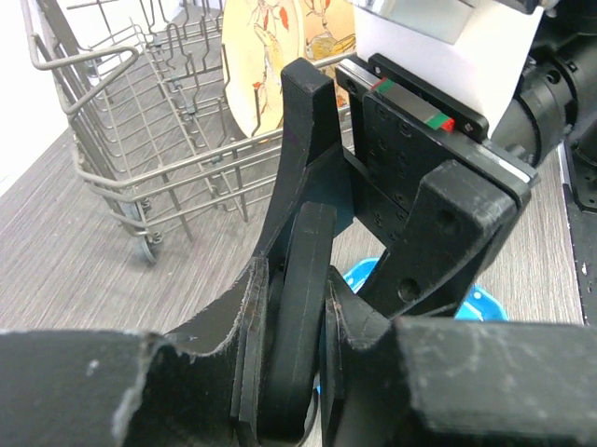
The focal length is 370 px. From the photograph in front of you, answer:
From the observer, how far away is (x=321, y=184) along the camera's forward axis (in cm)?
16.0

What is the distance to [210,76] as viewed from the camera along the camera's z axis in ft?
1.98

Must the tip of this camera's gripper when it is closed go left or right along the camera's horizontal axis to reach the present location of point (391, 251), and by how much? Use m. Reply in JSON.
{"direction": "right", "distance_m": 0.035}

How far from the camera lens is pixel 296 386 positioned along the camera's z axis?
0.09 m

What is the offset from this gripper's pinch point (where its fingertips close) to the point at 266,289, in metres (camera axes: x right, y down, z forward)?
(-0.007, 0.001, -0.036)

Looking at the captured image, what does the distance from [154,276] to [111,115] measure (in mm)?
286

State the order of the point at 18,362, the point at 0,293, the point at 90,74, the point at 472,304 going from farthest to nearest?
the point at 90,74
the point at 0,293
the point at 472,304
the point at 18,362

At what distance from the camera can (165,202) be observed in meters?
0.46

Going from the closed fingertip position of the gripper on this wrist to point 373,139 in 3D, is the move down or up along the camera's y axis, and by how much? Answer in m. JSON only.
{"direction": "up", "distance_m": 0.050}

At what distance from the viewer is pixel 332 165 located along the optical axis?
157 millimetres

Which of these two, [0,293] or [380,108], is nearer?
[380,108]

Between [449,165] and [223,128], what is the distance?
0.47m

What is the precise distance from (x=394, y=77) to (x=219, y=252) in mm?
333

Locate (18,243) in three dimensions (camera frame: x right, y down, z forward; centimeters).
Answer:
(-33.3, 2.1, 42.8)

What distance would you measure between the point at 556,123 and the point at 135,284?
0.39m

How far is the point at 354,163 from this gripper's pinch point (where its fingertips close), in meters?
0.06

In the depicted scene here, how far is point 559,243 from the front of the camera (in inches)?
16.86

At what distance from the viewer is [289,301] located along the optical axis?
0.326 ft

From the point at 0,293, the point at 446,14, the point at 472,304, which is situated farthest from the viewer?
the point at 0,293

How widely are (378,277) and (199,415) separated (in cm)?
9.5

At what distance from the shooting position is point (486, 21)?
88 mm

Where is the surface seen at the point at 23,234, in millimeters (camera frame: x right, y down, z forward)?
(-331, 10, 435)

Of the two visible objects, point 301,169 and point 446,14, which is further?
point 301,169

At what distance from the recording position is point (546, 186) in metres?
0.48

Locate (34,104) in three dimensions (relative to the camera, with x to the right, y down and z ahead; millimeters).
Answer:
(-393, -180, 538)

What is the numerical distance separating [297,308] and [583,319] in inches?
16.19

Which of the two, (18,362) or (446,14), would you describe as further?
(446,14)
